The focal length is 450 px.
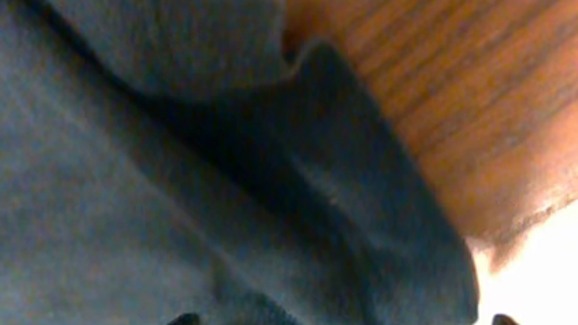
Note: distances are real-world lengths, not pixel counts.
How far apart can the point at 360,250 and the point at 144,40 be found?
6.4 cm

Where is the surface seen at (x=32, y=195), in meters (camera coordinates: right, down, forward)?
(-0.066, 0.009, 0.124)

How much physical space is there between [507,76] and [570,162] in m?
0.022

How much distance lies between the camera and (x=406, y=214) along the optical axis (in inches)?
3.72

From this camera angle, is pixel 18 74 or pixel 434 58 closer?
pixel 434 58

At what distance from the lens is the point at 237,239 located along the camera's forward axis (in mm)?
105

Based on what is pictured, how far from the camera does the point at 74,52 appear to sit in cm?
10.0

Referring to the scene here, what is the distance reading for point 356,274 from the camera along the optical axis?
10.2 cm

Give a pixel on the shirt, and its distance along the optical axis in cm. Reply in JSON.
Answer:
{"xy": [184, 218], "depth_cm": 10.9}

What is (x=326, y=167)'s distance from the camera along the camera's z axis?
0.315 feet

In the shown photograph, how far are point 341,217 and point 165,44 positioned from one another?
0.170 feet

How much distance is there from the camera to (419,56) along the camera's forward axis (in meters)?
0.084

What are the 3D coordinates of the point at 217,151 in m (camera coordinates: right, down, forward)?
(-0.016, -0.002, 0.103)

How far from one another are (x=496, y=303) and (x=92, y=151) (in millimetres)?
101

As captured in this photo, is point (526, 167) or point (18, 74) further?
point (18, 74)

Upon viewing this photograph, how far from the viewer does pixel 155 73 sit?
98mm

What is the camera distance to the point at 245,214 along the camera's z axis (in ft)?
0.341
